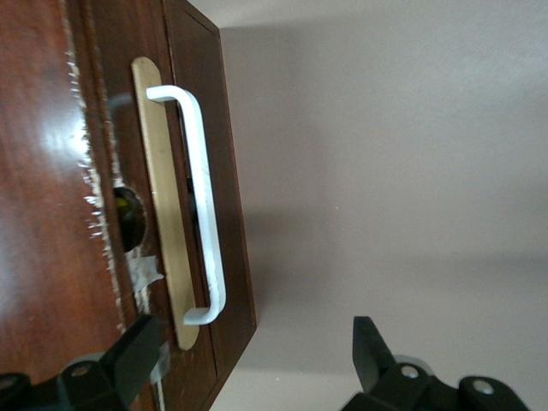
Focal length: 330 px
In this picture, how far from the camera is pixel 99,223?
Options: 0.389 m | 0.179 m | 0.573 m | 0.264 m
0.179 m

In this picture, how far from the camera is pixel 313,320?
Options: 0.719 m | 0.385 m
0.385 m

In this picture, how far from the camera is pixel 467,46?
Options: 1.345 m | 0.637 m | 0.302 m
0.302 m

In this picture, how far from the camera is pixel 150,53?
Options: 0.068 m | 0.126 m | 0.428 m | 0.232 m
0.232 m

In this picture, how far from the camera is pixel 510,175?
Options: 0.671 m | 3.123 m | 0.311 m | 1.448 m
0.311 m

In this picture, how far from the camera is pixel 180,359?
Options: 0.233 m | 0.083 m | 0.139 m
0.233 m

